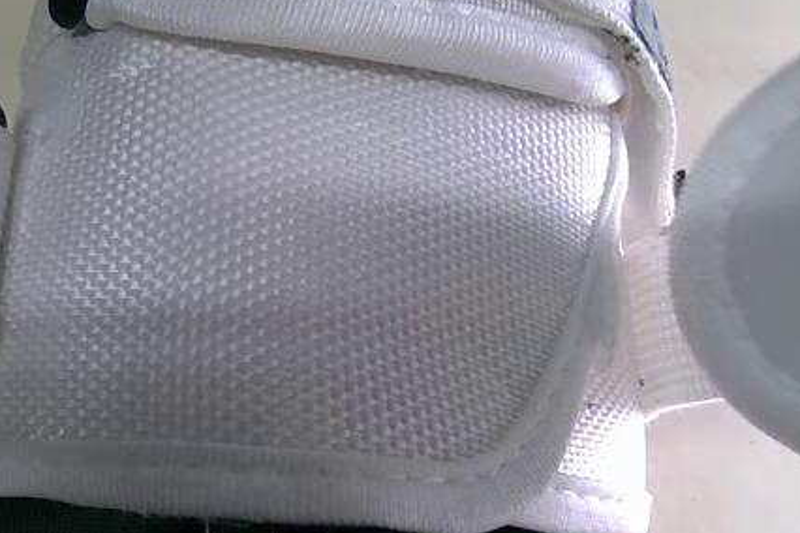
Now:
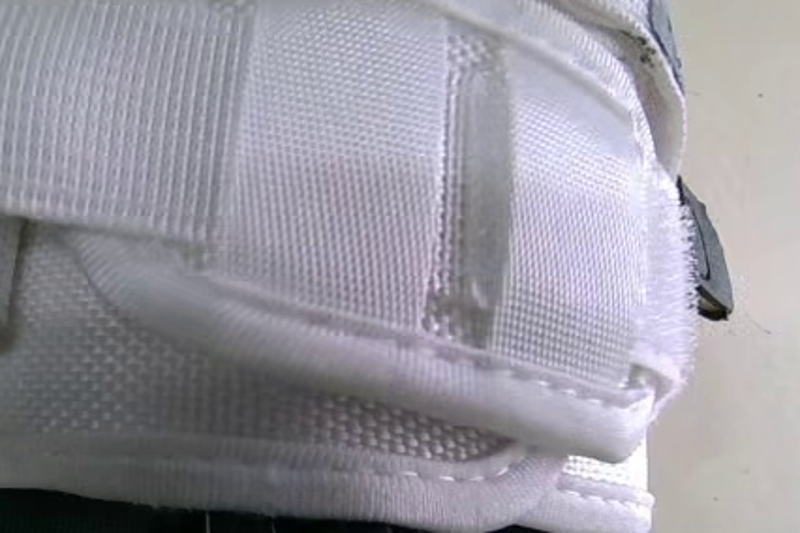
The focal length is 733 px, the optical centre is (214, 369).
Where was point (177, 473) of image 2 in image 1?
[174, 479]
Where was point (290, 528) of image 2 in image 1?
[286, 532]
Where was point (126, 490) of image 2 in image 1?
[123, 496]
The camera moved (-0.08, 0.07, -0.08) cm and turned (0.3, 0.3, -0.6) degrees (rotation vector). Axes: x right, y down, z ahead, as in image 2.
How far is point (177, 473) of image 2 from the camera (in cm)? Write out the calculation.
Same point in image 1: (174, 479)
Lens distortion: small
Corrected for the turn = (174, 479) rotated by (-0.3, -0.3, 0.6) degrees = (169, 483)
Disparity in y = 483 - 473 = 10 px
Pixels from centre = 483 - 369 = 114 px
Depth = (focal length * move down - pixels from centre * move ahead) / disparity = (733 * 0.07 - 114 * (-0.08)) / 10 = (51.31 - (-9.12)) / 10 = 60.43 / 10 = 6.0 cm
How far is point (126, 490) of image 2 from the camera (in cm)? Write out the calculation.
Same point in image 1: (123, 496)
Lens distortion: small
Corrected for the turn = (123, 496) rotated by (-0.3, -0.3, 0.6) degrees = (118, 499)
Disparity in y = 499 - 490 = 9 px, too small to triangulate
Depth ≈ 7.2 cm
